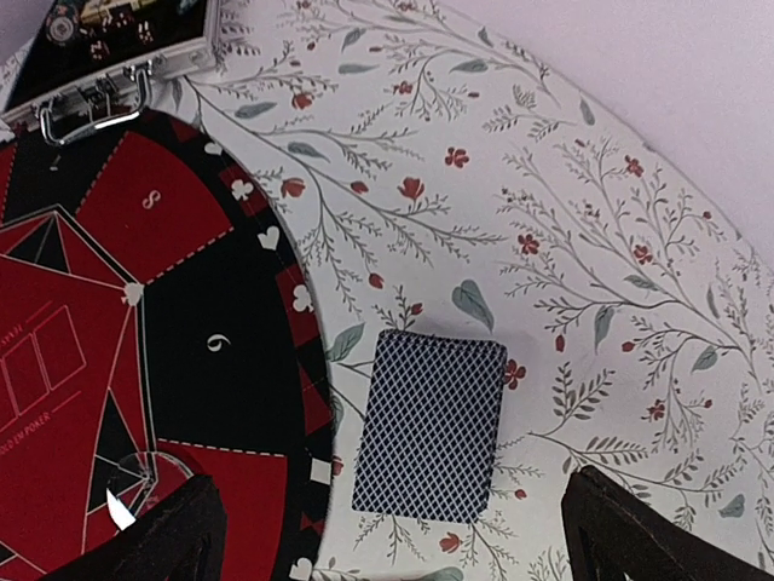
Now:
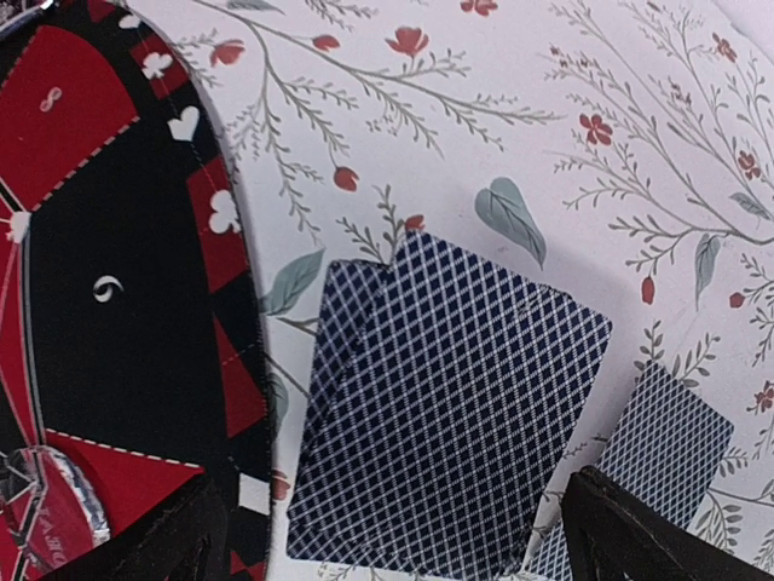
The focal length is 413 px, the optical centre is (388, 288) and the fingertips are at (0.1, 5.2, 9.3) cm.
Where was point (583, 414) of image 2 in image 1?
[519, 420]
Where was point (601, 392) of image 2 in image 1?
[529, 405]
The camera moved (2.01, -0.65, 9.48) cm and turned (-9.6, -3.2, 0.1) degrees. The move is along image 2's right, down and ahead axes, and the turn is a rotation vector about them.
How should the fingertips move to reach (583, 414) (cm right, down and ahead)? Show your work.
Same point in image 1: (519, 420)
Lens distortion: large, but it has little effect on this depth
Without the rotation = (519, 420) rotated by (9.6, 3.2, -0.1) degrees = (539, 348)
Parallax in y = 348 - 414 = -66 px
Pixels from centre = 348 - 288 = 60 px
Depth = (focal length × move down - pixels from centre × move ahead) / parallax = (413 × (-0.65) - 60 × 9.48) / (-66) = (-268.45 - 568.8) / (-66) = -837.25 / (-66) = 12.7 cm
Right of the camera ≈ 6.7 cm
Down from the camera ≈ 4.3 cm
From the fingertips = (right, down, depth) - fingertips = (6.7, 4.3, 12.7) - (0.1, 5.2, 9.3) = (6.6, -0.9, 3.4) cm
Is that point where the fingertips would close? no
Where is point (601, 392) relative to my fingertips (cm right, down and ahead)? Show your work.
Same point in image 1: (529, 405)
Lens distortion: large, but it has little effect on this depth
Without the rotation = (529, 405) rotated by (9.6, 3.2, -0.1) degrees = (550, 334)
Parallax in y = 334 - 392 = -58 px
Pixels from centre = 334 - 288 = 46 px
Depth = (focal length × move down - pixels from centre × move ahead) / parallax = (413 × (-0.65) - 46 × 9.48) / (-58) = (-268.45 - 436.08) / (-58) = -704.53 / (-58) = 12.1 cm
Right of the camera ≈ 7.0 cm
Down from the camera ≈ 3.4 cm
From the fingertips = (right, down, depth) - fingertips = (7.0, 3.4, 12.1) - (0.1, 5.2, 9.3) = (6.9, -1.8, 2.8) cm
Is that point where the fingertips would close? no
